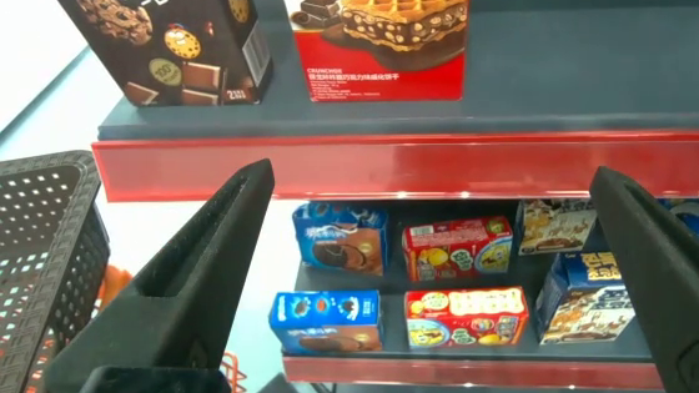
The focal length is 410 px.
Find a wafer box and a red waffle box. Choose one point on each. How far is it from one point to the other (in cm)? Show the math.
Wafer box: pixel (378, 20), depth ≈ 21.7 cm
Red waffle box: pixel (456, 316), depth ≈ 49.2 cm
Offset in the image plane ≈ 24.9 cm
Depth offset = 49.2 - 21.7 = 27.5 cm
Distance = sqrt(offset in the image plane^2 + depth offset^2) = sqrt(24.9^2 + 27.5^2) = 37.1 cm
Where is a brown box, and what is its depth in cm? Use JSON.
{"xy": [165, 21], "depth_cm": 22.1}
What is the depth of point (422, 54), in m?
0.23
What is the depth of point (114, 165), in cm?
25.2
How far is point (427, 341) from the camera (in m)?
0.53
